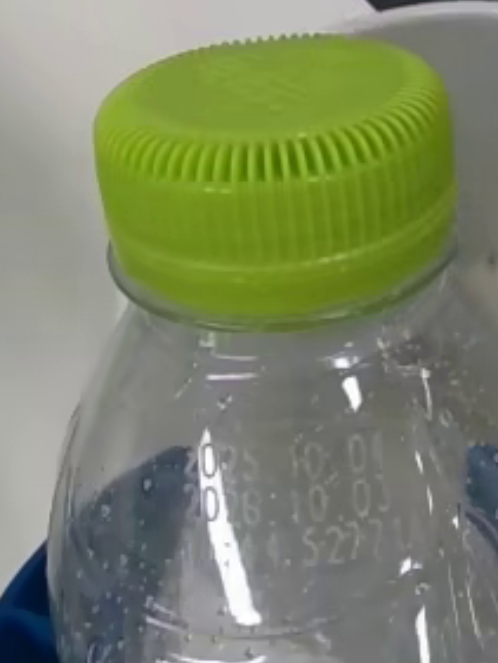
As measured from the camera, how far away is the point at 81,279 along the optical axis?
593 mm

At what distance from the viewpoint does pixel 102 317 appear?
0.58 m

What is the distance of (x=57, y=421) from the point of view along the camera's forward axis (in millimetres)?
579

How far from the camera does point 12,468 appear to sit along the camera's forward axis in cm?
58.3

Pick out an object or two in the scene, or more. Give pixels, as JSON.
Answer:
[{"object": "plastic bottle", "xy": [310, 562]}]

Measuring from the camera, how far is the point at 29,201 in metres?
0.62

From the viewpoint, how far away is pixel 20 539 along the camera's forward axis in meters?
0.57

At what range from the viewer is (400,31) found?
11.76 inches

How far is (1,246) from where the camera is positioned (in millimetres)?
620
